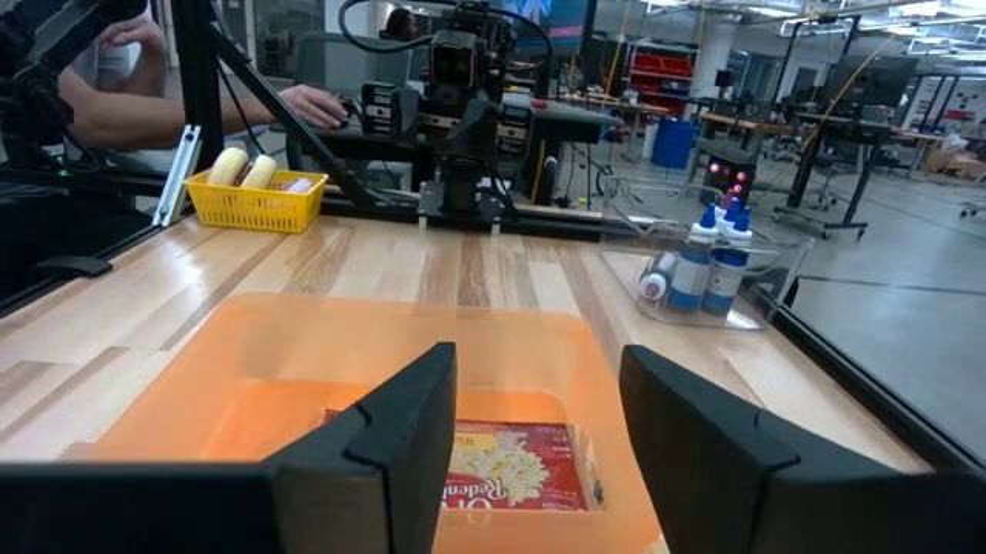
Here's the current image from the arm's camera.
1. wrist camera: gripper needs up or down to point at the red popcorn packet near 515,459? Reply in plain English.
In the wrist camera image, pointing straight at the red popcorn packet near 515,459 requires the gripper to move down.
2. how far till the fingertips are even with the red popcorn packet near 515,459
Reply in plain English.
In the gripper's forward direction, the gap from the tips to the red popcorn packet near 515,459 measures 15.1 centimetres.
3. Is the orange bin near 285,356 at a distance of less than 50 centimetres from the tips of the gripper fingers? True or false?
true
